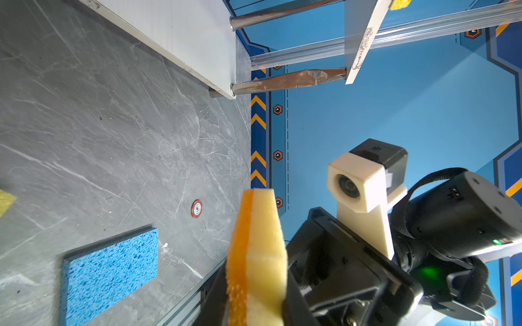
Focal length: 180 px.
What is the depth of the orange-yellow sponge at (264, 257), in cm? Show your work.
Actual size ≈ 2.3 cm
Edge pixels: (227, 257), (287, 257)
Apparent size = 287 - 227 = 60 px
Distance from the camera = focal length * actual size / apparent size = 180 * 2.3 / 60 = 6.9 cm
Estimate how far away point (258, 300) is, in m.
0.067
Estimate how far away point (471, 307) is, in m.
0.179
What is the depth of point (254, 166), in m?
0.856
